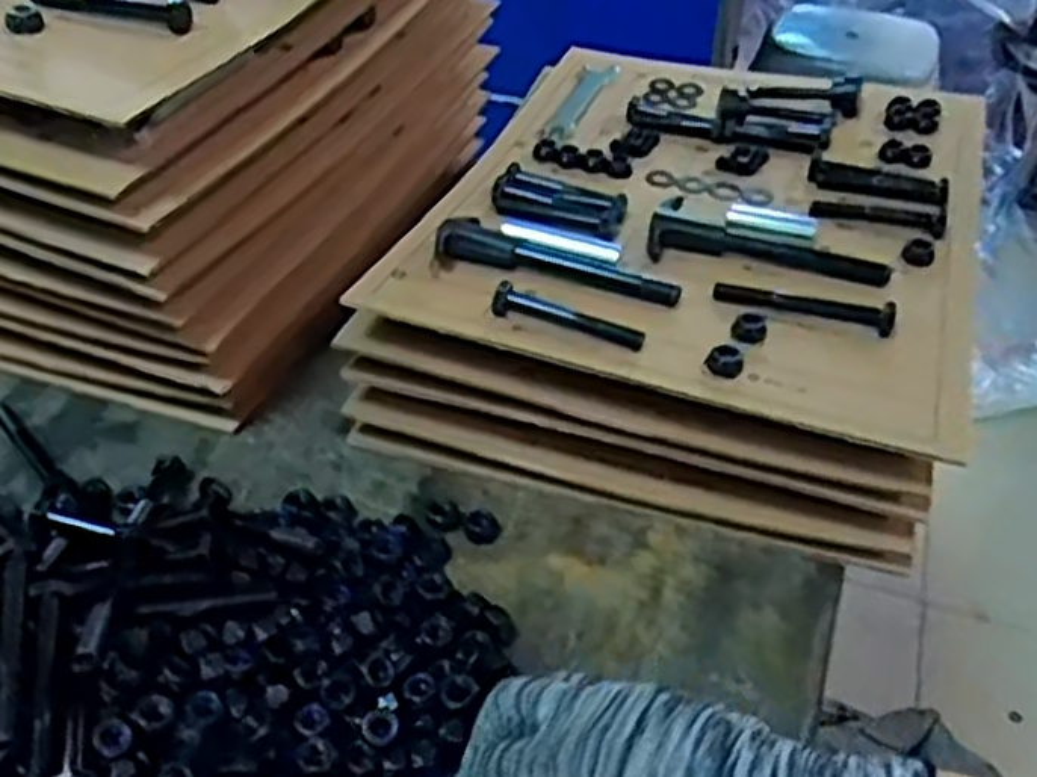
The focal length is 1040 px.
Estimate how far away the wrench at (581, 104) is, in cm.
71.4
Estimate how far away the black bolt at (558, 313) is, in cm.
50.1
